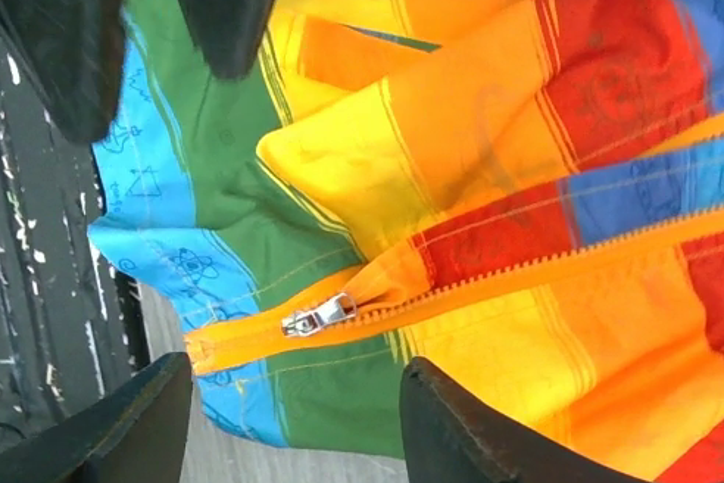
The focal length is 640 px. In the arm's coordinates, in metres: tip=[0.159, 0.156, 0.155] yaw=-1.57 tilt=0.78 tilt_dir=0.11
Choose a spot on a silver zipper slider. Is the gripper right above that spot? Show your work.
Silver zipper slider: pixel (305, 321)
Where the gripper would land: (317, 319)
Error right in the image ≈ -0.005 m
Error up in the image ≈ -0.001 m
Image right, in the arm's axes = (cos(yaw), sin(yaw)) = (cos(-1.57), sin(-1.57)) = (0.001, -1.000)
Image up, in the arm's axes = (-sin(yaw), cos(yaw)) = (1.000, 0.001)
Move = error right × image right + error up × image up = -0.005 × (0.001, -1.000) + (-0.001) × (1.000, 0.001) = (-0.001, 0.005) m
Target = tip + move = (0.159, 0.156) + (-0.001, 0.005) = (0.158, 0.161) m
Length of the move = √((-0.001)² + 0.005²) = 0.005 m
Lined up (within 0.02 m)? 0.005 < 0.02, so yes
